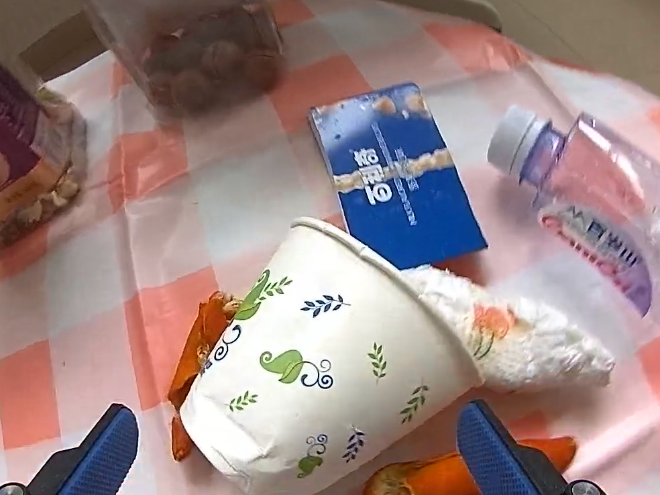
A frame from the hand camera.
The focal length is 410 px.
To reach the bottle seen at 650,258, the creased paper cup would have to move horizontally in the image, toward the right.
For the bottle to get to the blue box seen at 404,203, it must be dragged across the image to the left.
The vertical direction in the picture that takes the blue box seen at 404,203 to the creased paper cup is down.
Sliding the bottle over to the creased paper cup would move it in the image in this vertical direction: down.
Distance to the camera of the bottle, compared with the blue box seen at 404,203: closer.
